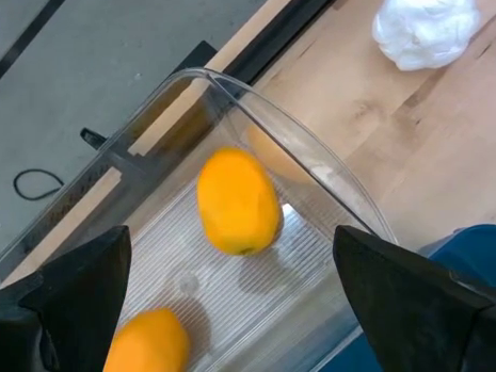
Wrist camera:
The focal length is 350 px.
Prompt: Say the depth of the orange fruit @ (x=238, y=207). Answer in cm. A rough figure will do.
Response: Approximately 22 cm.

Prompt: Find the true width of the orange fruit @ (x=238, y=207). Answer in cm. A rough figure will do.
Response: Approximately 5 cm.

